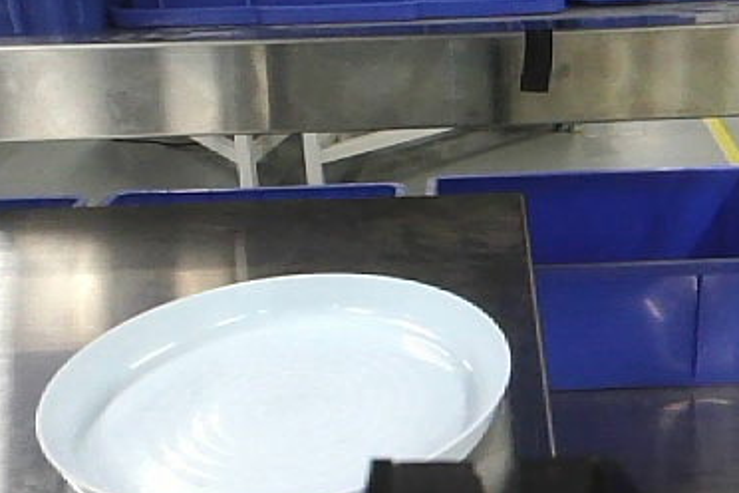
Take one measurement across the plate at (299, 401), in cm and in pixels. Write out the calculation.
Real span ≈ 17.5 cm
Edges: (45, 453), (509, 360)
Apparent span = √((509 - 45)² + (453 - 360)²) = 473 px
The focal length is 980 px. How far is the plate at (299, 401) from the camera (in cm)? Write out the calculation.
Distance = focal length × real span / apparent span = 980 × 17.5 / 473 = 36.3 cm
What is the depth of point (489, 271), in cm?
52.0
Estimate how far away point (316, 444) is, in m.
0.378
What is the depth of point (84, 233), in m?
0.594
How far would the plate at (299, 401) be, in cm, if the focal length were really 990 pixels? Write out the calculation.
Distance = focal length × real span / apparent span = 990 × 17.5 / 473 = 36.6 cm
